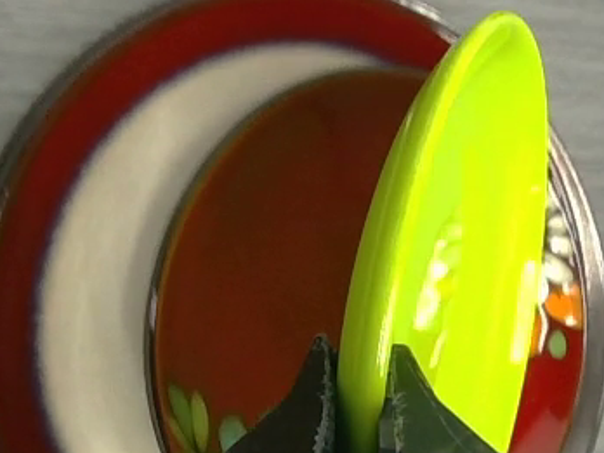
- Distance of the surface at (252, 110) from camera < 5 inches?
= no
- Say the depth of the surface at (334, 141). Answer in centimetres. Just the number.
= 21.1
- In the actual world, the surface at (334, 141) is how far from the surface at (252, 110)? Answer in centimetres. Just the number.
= 2.7
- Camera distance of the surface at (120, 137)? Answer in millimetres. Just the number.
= 184
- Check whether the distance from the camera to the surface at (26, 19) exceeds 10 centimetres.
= yes
